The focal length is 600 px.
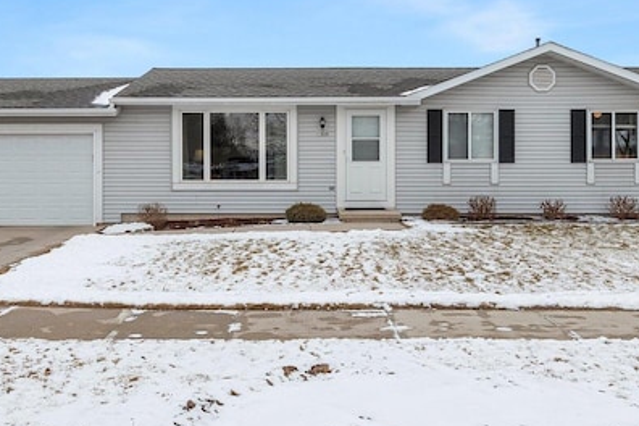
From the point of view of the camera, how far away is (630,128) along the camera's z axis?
1389 cm

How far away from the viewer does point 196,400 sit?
3628mm

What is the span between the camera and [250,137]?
1348cm

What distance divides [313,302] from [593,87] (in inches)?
411

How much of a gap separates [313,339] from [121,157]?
31.8ft

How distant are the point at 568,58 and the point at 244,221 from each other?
8096 mm

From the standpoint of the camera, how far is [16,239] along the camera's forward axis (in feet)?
36.6

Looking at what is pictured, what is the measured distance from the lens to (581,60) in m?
13.4

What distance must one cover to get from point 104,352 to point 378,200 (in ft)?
32.0

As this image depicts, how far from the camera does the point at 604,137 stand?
45.6 feet

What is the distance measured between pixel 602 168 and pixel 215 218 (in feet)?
29.3

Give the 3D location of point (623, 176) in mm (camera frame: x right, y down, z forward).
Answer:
(6969, -843, 13965)

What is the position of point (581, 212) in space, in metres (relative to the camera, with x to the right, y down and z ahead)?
(6.02, -0.03, 13.98)

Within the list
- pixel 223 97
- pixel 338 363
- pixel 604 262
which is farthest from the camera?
pixel 223 97

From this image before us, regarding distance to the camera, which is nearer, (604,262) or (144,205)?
(604,262)

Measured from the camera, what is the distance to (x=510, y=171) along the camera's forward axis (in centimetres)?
1383

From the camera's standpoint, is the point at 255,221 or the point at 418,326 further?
the point at 255,221

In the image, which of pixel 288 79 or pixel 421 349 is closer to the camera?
pixel 421 349

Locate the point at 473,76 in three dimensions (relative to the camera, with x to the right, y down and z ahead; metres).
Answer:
(3.40, -3.03, 13.30)

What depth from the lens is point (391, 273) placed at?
25.5ft

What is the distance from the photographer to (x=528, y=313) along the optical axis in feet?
19.9

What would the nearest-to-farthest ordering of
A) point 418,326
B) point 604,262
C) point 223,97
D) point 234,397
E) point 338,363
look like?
point 234,397, point 338,363, point 418,326, point 604,262, point 223,97

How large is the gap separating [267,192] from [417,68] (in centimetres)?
651
